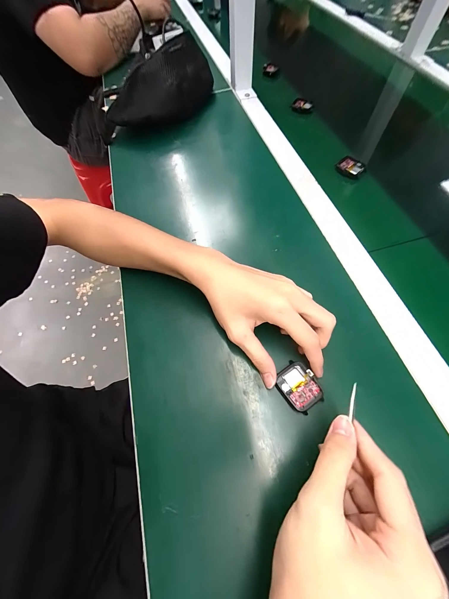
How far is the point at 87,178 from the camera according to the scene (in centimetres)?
104.0

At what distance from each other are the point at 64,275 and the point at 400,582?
5.063 feet

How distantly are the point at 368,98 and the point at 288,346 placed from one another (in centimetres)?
84.0

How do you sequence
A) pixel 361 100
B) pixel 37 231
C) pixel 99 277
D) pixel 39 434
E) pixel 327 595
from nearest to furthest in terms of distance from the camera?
pixel 327 595 < pixel 37 231 < pixel 39 434 < pixel 361 100 < pixel 99 277

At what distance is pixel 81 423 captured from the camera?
1.253 ft

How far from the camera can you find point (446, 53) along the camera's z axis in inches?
23.12

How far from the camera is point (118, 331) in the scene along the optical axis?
1105mm

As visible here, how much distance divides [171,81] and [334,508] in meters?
0.659

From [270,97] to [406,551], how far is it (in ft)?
2.518

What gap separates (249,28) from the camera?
0.419 metres

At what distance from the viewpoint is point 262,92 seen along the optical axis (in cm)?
56.8

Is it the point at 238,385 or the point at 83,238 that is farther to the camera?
the point at 83,238

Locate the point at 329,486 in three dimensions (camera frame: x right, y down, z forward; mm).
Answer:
(73, 129, 163)

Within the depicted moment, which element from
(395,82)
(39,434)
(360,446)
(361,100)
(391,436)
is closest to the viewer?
(360,446)

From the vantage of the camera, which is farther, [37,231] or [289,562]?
[37,231]

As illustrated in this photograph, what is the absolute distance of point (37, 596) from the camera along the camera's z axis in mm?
264

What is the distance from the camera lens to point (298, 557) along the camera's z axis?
148 millimetres

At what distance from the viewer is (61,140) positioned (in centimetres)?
90.9

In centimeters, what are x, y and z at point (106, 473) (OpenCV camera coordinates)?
(-19.1, 28.1, 37.8)

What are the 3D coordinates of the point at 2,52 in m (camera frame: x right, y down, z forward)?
(-0.667, -0.742, 0.705)

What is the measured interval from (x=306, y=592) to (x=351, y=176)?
49.2cm

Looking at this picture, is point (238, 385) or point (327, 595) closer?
point (327, 595)

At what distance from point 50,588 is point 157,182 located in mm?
579
